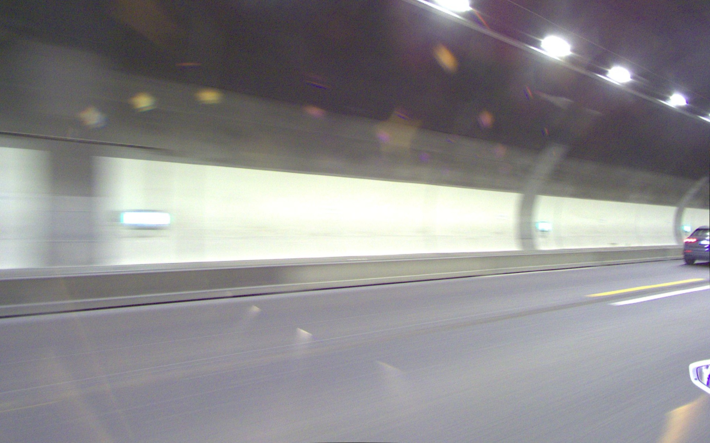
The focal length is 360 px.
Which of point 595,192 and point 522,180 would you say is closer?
point 522,180

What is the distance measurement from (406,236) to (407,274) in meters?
6.96

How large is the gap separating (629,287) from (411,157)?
856cm

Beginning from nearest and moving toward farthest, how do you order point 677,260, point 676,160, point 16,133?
1. point 16,133
2. point 677,260
3. point 676,160

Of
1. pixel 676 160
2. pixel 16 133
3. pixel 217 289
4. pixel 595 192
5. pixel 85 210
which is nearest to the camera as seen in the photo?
pixel 217 289

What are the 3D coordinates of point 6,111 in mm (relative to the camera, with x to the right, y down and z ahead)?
(-8414, -2599, 8725)

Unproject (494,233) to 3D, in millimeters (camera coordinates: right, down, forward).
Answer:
(6992, 477, 18647)

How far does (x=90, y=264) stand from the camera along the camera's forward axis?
9.98 metres

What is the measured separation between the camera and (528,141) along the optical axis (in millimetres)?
17325

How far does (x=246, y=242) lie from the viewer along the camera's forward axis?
1224cm

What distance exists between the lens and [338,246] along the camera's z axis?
13983 mm

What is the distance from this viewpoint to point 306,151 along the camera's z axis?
12732 millimetres

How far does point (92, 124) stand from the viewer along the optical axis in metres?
9.62

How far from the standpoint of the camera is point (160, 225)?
1100 centimetres

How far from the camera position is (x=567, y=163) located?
1980 centimetres

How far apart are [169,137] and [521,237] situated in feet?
56.8

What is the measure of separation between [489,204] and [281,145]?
11144 mm

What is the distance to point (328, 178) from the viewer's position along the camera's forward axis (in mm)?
13613

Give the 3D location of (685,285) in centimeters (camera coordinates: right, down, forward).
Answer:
(841, 153, 934)

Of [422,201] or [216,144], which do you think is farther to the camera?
[422,201]

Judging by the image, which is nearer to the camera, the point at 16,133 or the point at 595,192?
the point at 16,133

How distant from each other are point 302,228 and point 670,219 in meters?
31.9

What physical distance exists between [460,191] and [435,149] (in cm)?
293
